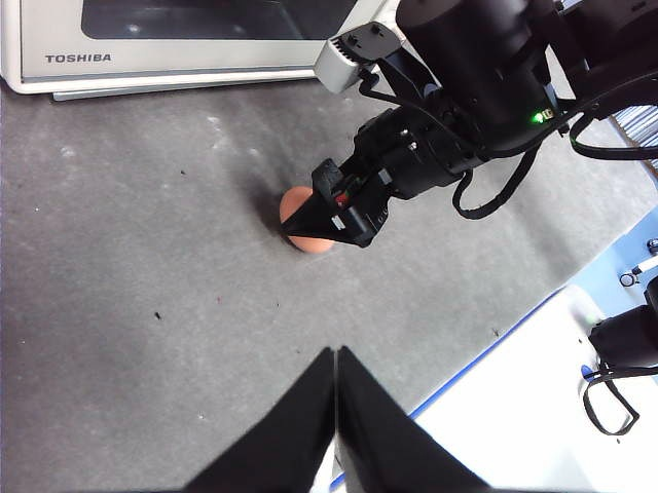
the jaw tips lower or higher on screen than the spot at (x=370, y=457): Higher.
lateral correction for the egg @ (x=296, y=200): Left.
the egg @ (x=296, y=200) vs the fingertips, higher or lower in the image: Higher.
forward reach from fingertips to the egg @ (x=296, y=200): 10 inches.
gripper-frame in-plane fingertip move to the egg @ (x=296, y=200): Left: 1 inch, down: 1 inch.
